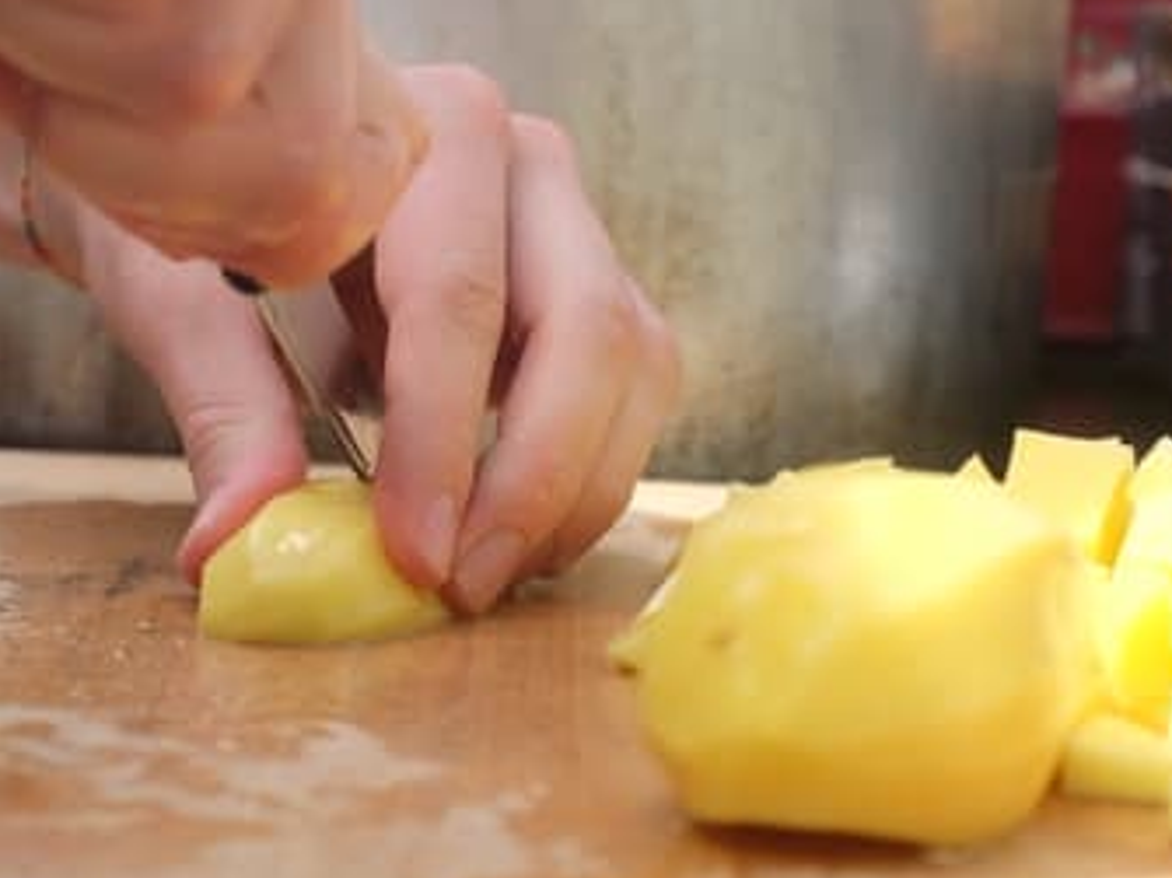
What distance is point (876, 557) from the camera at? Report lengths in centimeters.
60.1 cm.
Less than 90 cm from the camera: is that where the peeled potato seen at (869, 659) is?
Yep.
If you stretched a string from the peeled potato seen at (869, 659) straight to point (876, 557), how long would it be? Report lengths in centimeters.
2.4 cm.
